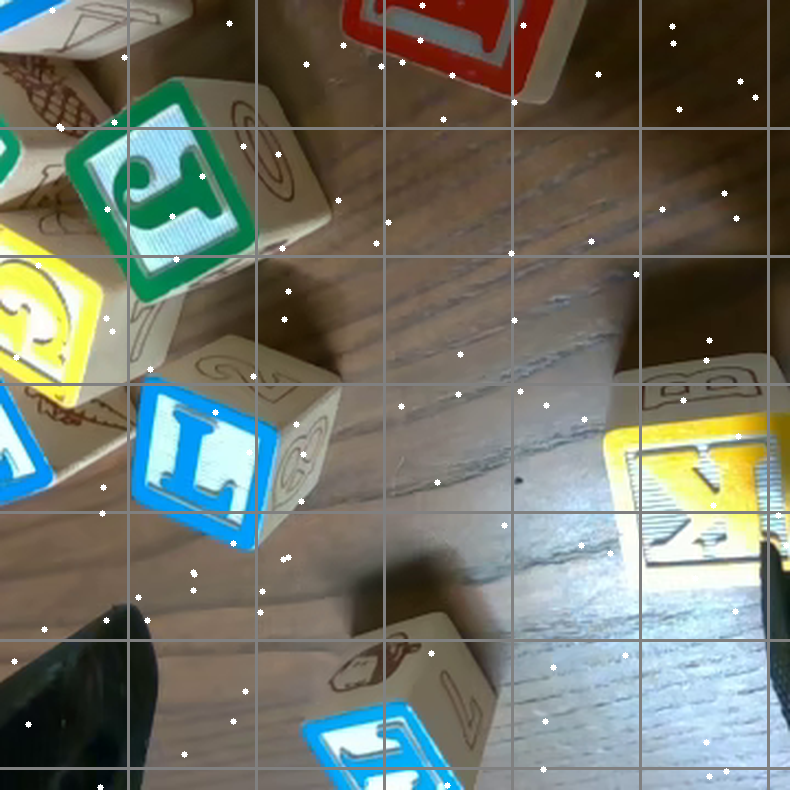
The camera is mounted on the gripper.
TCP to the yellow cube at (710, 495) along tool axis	0.024 meters
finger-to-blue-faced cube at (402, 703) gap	0.060 meters
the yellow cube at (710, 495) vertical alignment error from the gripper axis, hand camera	0.009 meters up
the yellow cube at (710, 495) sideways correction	0.043 meters to the right
